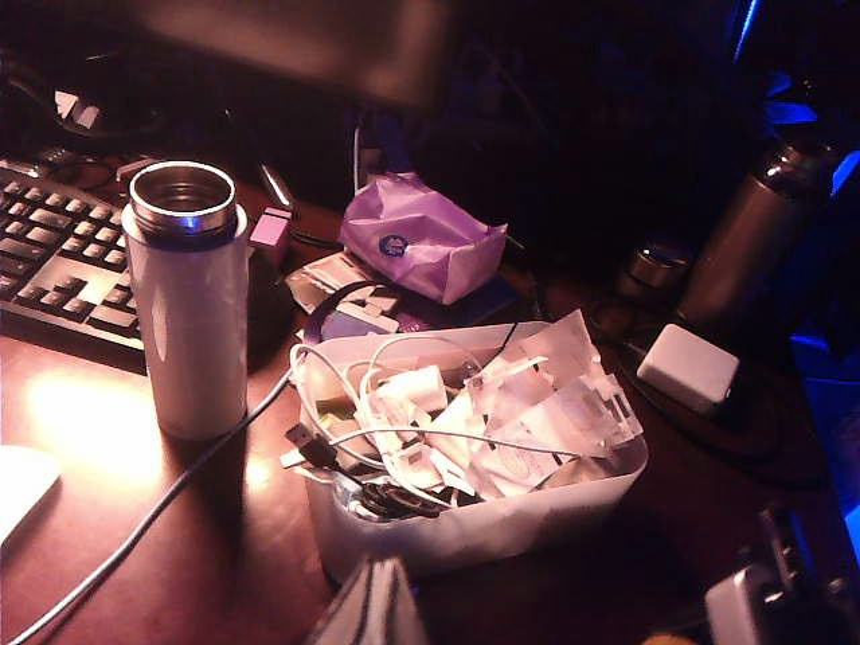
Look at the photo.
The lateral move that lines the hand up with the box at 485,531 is 3.5 centimetres to the right.
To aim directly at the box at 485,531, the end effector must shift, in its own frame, down.
